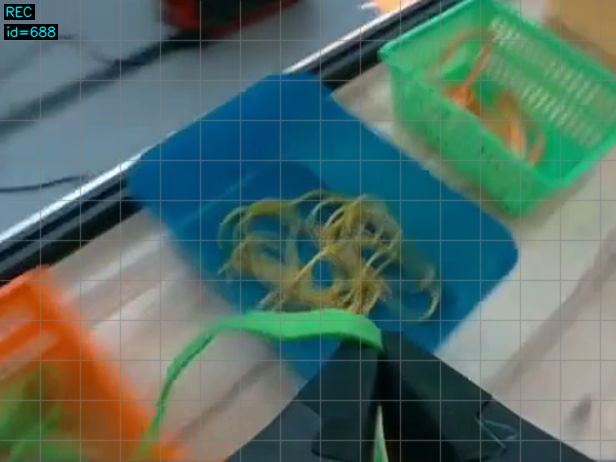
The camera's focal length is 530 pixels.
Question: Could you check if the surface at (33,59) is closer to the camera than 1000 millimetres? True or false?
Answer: false

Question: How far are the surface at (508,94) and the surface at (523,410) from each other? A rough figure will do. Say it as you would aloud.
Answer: two hundred forty-three millimetres

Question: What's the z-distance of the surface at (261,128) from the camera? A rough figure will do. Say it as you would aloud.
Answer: three hundred forty-eight millimetres

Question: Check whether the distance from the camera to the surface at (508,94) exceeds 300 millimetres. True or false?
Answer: true

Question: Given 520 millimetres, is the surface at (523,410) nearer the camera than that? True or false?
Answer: true

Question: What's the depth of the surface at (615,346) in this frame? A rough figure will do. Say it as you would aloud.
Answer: three hundred eight millimetres

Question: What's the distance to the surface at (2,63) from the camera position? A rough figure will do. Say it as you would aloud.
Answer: one thousand six hundred forty-four millimetres

